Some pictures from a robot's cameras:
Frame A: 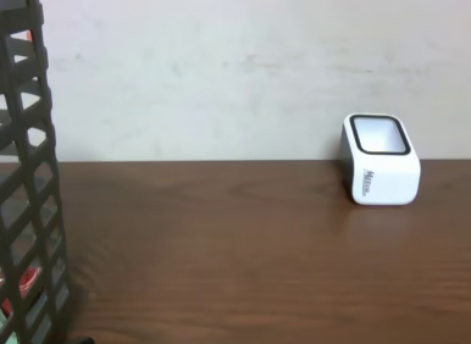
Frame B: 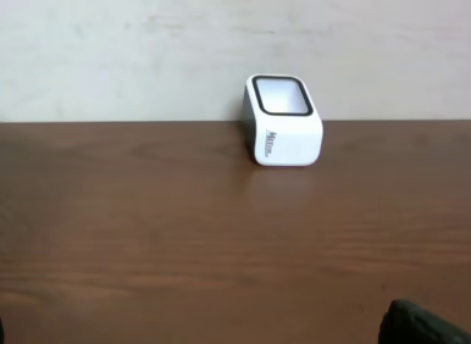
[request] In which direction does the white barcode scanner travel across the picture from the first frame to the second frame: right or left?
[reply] left
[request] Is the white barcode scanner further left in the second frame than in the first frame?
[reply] yes
